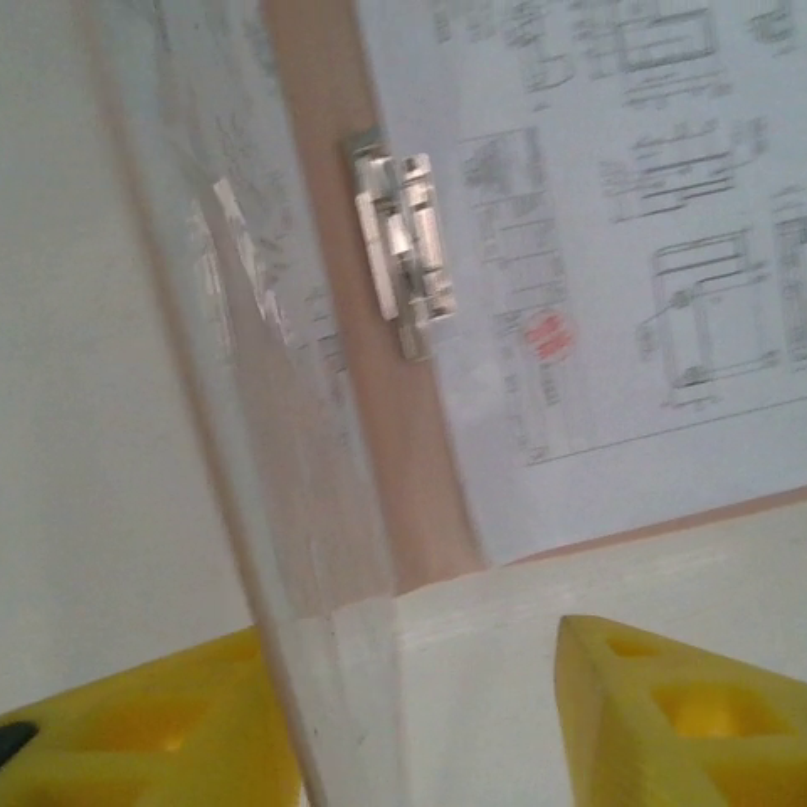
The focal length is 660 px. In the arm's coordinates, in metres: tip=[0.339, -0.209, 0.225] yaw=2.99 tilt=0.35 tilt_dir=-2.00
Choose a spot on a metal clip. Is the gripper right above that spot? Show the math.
Metal clip: at (400, 246)
Spot straight below the gripper: (386, 429)
Error right in the picture ≈ 0.008 m
Error up in the picture ≈ 0.080 m
Picture right, in the arm's axes = (cos(yaw), sin(yaw)) = (cos(2.99), sin(2.99)) = (-0.989, 0.151)
Picture up, in the arm's axes = (-sin(yaw), cos(yaw)) = (-0.151, -0.989)
Move = error right × picture right + error up × picture up = 0.008 × (-0.989, 0.151) + 0.080 × (-0.151, -0.989) = (-0.020, -0.078) m
New position = tip + move = (0.339, -0.209) + (-0.020, -0.078) = (0.319, -0.287) m
Distance to move = √((-0.020)² + (-0.078)²) = 0.081 m
Lined up (within 0.02 m)? 0.081 ≥ 0.02, so no
